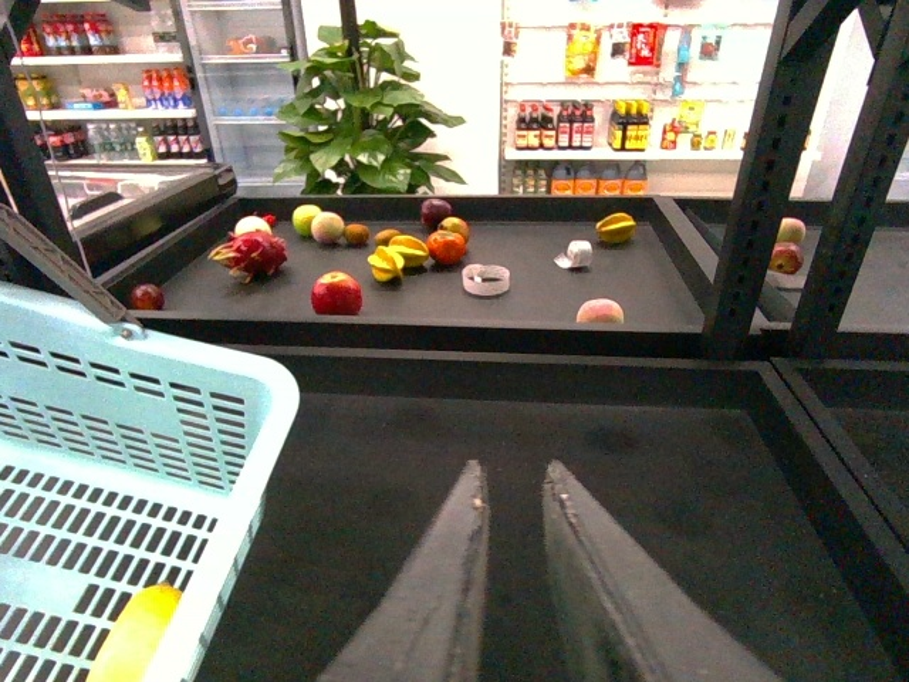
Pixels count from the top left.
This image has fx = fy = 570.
Can you tell me the distance from the gripper's fingers to the basket seen at (171,425)?

My estimate: 439 mm.

